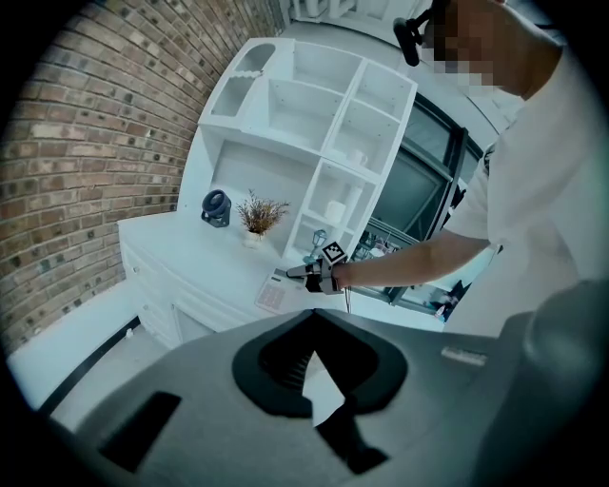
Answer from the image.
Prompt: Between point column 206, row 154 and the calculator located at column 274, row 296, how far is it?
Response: 911mm.

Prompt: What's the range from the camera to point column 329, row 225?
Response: 730mm.

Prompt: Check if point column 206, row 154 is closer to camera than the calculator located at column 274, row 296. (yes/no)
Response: No.

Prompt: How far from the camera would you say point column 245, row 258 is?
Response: 566mm.

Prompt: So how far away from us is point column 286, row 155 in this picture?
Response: 757mm.

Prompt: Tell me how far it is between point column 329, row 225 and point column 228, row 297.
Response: 554mm.

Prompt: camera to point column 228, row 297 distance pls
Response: 356mm.

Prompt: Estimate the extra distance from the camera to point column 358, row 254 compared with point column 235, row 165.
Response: 538mm.

